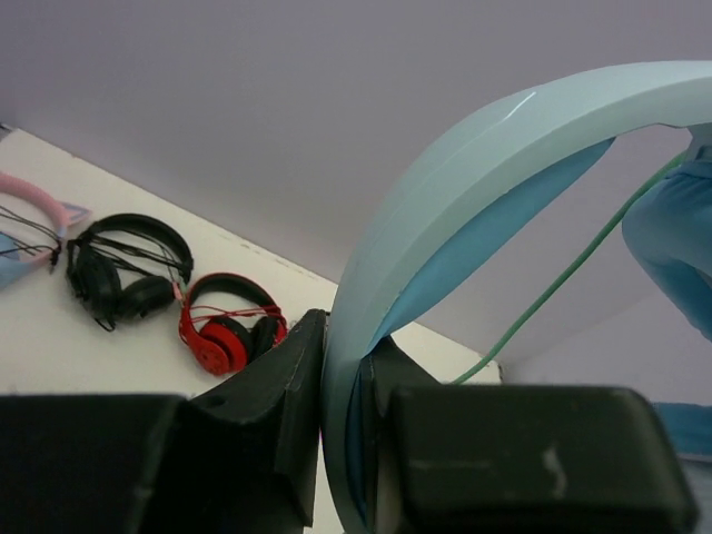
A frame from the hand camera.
[request] The spot at (409,302) further away than the spot at (653,481)? Return a boolean.
[reply] True
[request] Please report the distance between the lens and the spot at (76,205). Give it in mm.
[reply] 667 mm.
[request] depth from camera for the spot at (46,325)
Give it in mm.
[reply] 571 mm.
[request] Give me the range from the camera to the spot at (179,110). Give it in mm.
[reply] 668 mm.
[request] Using depth, how far is the spot at (46,325) from the spot at (179,110) in mm?
[reply] 363 mm.
